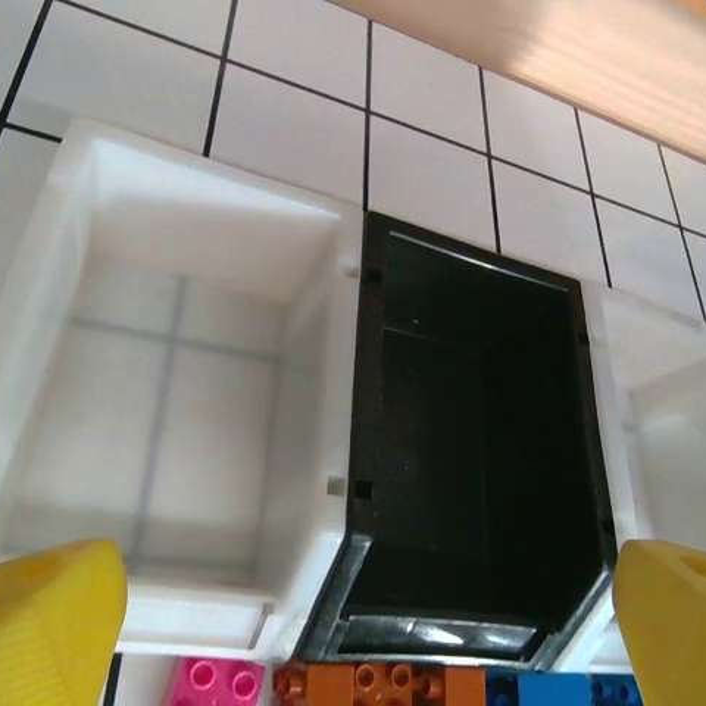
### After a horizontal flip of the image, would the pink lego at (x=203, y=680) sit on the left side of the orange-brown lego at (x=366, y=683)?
no

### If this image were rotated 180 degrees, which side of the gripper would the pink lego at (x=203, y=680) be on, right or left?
right

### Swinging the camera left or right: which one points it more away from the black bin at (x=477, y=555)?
left

